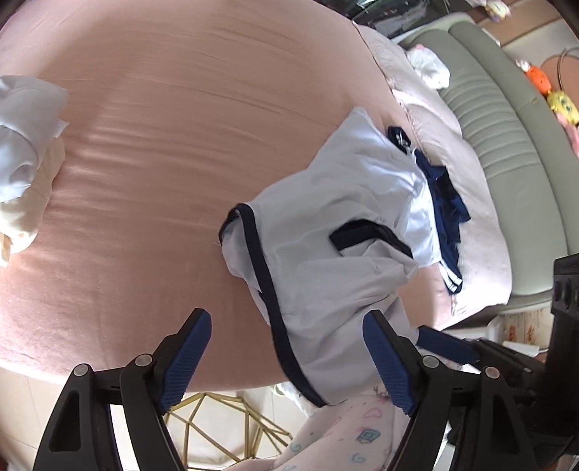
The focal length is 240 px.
**Compare the depth of the surface at [314, 329] and the surface at [435, 290]; which is closer to the camera?**
surface at [314, 329]

**Is the surface at [487, 246] less than 1000mm out from the lens? Yes or no?**
yes

**So how far away from us is the surface at [450, 108] in this picture, in mm? A rough figure will do.**
758

**Judging from the image, how far is the surface at [487, 246] from the surface at [127, 323], in mm? A rough figure will do.**
752

**Do you think the surface at [127, 323] or the surface at [200, 132] is closer to the camera?**
surface at [127, 323]

**How far into the scene is the surface at [392, 217], counting from the camera, in mm? A rough figure will do.**
339

**How long would a straight line from the surface at [435, 290] to the surface at [450, 108] be, in mm? A rough figure will do.**
866

**distance from the surface at [200, 132] to the surface at [314, 329], in mm? A rough figure will do.**
237

